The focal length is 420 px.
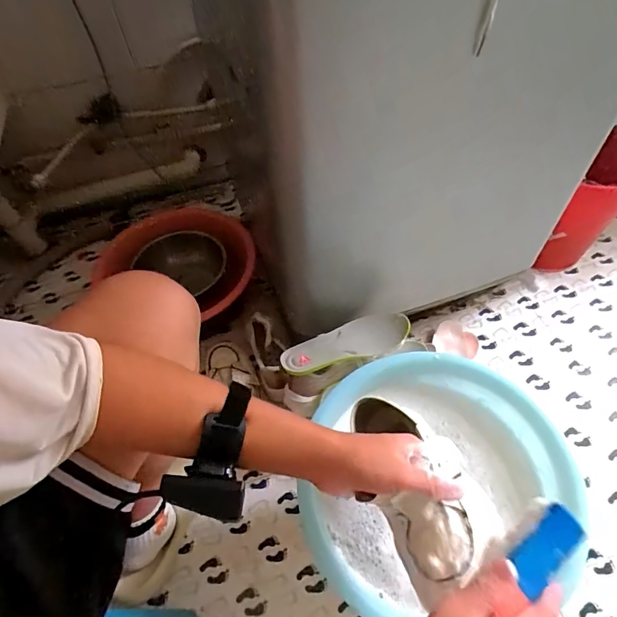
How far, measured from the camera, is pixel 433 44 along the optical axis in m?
0.41

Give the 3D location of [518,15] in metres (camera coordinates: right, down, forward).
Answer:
(0.222, -0.311, 0.441)

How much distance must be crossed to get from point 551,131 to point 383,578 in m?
0.66

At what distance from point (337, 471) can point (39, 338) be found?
0.27m

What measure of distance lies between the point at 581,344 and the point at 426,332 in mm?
338

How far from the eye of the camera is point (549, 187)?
0.71 m

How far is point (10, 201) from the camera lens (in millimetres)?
1010

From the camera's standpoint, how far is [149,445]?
34.9cm

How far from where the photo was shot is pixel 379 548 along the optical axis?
0.52 m

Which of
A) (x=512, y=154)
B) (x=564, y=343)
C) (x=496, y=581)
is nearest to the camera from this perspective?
(x=496, y=581)

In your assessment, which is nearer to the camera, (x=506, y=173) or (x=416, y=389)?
(x=416, y=389)

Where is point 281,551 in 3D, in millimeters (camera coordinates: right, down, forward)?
(-47, 417, 714)

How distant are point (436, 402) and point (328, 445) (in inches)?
11.55

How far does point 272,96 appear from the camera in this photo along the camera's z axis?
48.6 cm

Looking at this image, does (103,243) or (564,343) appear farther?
(103,243)

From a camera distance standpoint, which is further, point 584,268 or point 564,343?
point 584,268

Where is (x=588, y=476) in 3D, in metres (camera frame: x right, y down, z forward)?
(0.514, 0.308, 0.761)

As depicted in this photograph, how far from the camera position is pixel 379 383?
23.99 inches

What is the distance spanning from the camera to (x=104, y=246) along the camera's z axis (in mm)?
1074

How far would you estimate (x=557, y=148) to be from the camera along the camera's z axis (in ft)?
2.12

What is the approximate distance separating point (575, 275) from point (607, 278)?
0.07 m

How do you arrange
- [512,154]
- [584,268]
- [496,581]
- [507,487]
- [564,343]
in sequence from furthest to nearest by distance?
[584,268] → [564,343] → [512,154] → [507,487] → [496,581]

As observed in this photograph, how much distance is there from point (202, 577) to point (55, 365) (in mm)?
559
